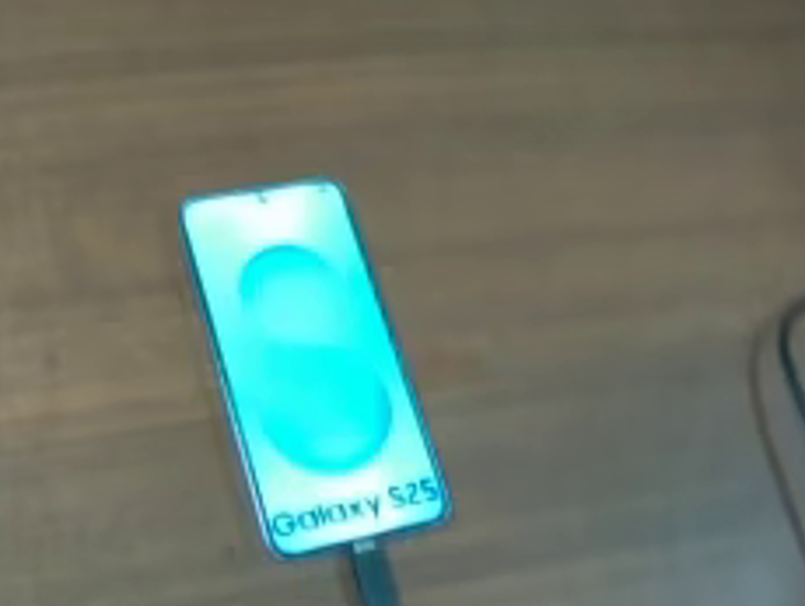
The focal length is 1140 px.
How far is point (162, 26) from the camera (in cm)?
49.1
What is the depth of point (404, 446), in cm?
42.7
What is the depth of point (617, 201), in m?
0.504
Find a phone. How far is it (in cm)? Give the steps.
Pixel: (327, 411)
Opposite edges: (260, 189), (362, 539)
Span in the image = √((362 - 260)² + (539 - 189)²) = 365 px
True span ≈ 14.5 cm
Depth = focal length × true span / span in the image = 1140 × 14.5 / 365 = 45.3 cm
